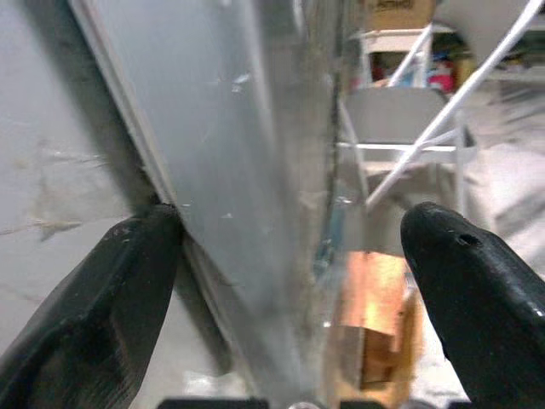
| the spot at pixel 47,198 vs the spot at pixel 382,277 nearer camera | the spot at pixel 47,198 |
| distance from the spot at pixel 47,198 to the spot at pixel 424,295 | 10.1 centimeters |
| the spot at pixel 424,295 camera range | 9.2 centimeters |
